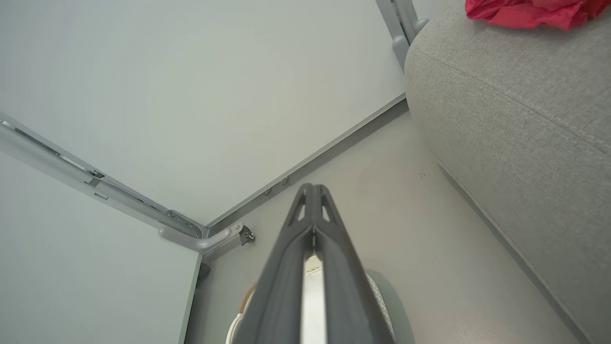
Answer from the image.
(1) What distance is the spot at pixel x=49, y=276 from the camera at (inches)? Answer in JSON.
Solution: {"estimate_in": 19.8}
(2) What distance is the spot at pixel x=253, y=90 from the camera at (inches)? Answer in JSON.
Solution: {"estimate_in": 26.1}
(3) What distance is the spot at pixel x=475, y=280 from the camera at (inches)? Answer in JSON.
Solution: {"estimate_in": 16.1}
